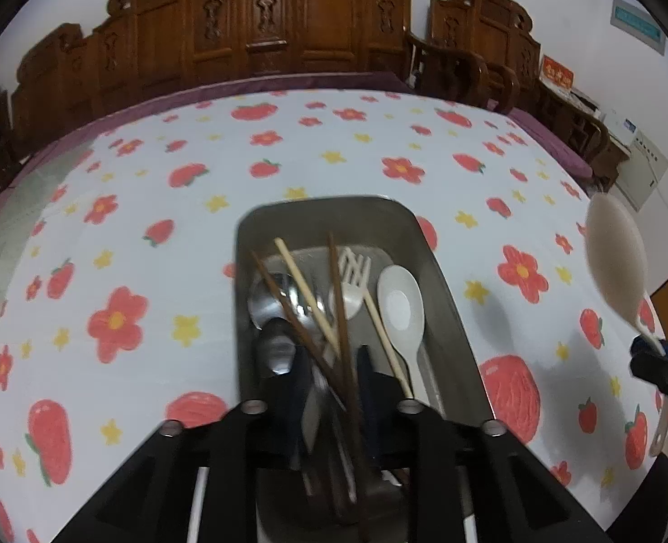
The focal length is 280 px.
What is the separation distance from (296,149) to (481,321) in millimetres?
287

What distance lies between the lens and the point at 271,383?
90 mm

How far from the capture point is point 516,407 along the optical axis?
0.528ft

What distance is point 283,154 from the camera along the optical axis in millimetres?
319

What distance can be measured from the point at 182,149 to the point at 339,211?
0.949 feet

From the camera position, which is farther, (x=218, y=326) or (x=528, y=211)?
(x=528, y=211)

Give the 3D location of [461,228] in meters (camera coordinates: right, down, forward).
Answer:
(0.132, -0.045, 0.265)

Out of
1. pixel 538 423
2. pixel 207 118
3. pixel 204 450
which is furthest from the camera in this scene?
pixel 207 118

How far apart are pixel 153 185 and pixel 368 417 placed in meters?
0.34

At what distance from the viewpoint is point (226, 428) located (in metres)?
0.06

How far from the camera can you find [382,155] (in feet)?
1.09

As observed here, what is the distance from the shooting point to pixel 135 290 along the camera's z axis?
0.20 metres

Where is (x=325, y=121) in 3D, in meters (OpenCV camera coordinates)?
(-0.013, -0.233, 0.385)

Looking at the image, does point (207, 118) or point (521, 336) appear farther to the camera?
point (207, 118)

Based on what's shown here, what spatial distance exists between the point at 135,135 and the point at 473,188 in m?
0.57

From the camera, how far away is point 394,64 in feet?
3.06

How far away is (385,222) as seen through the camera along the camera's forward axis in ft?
0.68

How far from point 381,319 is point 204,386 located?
0.13 meters

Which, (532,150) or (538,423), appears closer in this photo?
(538,423)

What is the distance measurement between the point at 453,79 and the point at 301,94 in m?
0.53

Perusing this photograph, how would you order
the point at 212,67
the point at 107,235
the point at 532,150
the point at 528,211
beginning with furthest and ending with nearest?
1. the point at 212,67
2. the point at 532,150
3. the point at 528,211
4. the point at 107,235

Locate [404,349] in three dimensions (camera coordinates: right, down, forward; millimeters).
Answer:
(48, 53, 179)

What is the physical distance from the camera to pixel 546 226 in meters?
0.29
